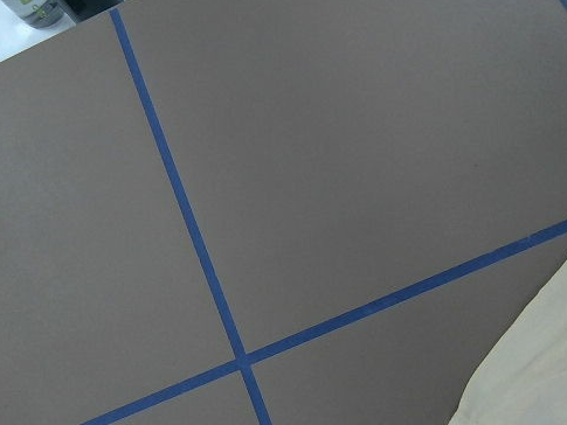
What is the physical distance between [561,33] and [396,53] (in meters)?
0.15

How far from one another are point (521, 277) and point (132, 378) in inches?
13.82

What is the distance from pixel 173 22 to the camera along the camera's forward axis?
0.57 meters

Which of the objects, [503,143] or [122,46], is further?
[122,46]

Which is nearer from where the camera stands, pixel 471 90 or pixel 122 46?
pixel 471 90

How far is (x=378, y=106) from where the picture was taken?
51.3 centimetres

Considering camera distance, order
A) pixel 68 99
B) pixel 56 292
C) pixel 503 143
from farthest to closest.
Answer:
pixel 68 99 > pixel 56 292 > pixel 503 143

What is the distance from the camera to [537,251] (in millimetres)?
459

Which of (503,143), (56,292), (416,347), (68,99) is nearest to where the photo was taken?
(416,347)

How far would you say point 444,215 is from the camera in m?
0.48

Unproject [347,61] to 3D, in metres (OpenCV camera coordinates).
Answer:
(0.062, -0.145, 0.529)

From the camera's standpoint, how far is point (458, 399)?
44.1 cm

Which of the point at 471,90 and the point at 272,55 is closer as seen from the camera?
the point at 471,90

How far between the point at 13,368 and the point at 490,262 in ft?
1.47

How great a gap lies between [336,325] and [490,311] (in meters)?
0.13

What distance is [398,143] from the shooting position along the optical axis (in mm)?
502

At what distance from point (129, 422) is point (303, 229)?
0.23 meters

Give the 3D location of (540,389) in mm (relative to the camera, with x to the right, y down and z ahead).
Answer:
(202, 139, 426)

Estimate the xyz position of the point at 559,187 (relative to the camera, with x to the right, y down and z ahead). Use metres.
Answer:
(0.236, -0.021, 0.469)

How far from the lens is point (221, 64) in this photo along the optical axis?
0.55m

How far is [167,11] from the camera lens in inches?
22.69

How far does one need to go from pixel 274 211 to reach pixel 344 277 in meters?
0.09

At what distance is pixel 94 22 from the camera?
587 mm
